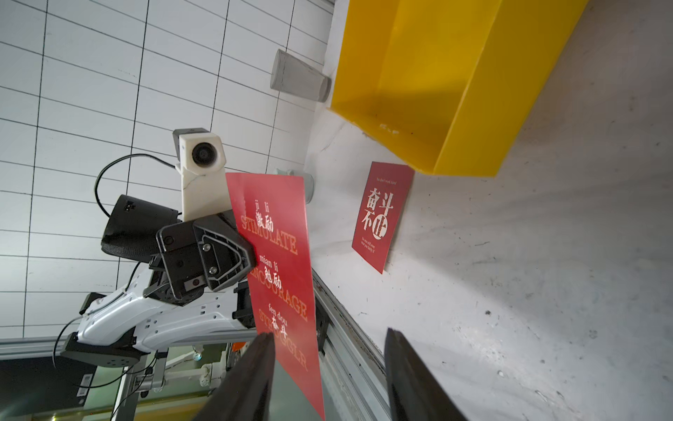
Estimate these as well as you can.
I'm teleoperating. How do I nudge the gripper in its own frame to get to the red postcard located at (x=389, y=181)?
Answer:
87 millimeters to the right, 32 millimeters down, 266 millimeters forward.
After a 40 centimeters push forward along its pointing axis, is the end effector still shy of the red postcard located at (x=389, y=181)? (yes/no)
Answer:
No.
